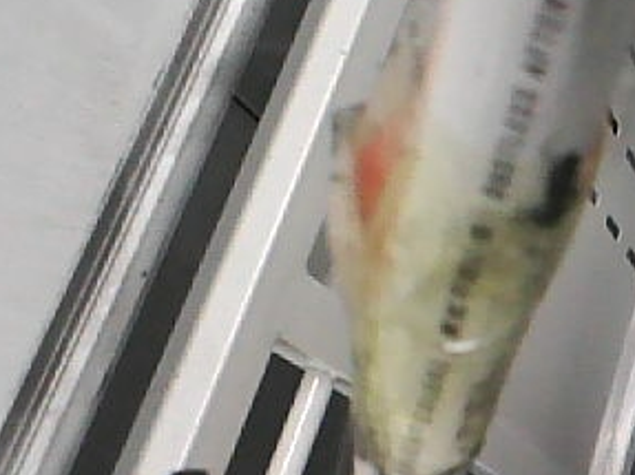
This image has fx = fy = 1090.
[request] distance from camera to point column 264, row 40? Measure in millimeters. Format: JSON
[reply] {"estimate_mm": 281}
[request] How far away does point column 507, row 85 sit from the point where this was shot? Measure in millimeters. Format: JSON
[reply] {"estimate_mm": 80}
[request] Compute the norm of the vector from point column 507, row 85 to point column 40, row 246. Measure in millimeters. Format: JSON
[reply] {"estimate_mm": 168}
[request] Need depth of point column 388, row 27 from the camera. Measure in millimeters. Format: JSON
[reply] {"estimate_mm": 322}
